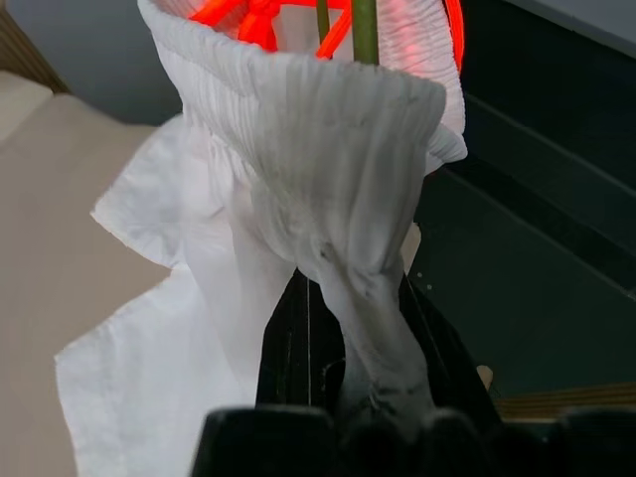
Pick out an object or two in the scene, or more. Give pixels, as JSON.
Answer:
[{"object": "orange-red cord", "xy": [257, 15]}]

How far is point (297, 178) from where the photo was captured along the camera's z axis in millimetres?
68

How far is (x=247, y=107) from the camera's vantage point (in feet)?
0.23

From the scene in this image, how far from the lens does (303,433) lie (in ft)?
0.16

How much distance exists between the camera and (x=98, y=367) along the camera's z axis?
11.28 inches

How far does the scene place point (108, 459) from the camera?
0.26 metres

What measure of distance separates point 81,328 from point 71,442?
0.264 ft

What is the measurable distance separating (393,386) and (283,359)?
0.02 metres

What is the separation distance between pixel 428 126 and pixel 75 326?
328 mm

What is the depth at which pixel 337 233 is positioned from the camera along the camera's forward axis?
0.222 feet

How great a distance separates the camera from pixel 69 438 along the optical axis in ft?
0.88

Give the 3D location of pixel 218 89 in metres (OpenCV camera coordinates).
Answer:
(-0.020, -0.030, 0.081)

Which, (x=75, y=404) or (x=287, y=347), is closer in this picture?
(x=287, y=347)

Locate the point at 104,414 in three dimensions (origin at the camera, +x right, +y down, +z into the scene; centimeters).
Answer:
(-14.7, 12.3, 27.2)

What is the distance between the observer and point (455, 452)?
5.2 centimetres

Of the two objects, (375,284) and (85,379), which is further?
(85,379)

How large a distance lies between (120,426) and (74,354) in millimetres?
69

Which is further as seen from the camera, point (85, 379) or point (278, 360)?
point (85, 379)
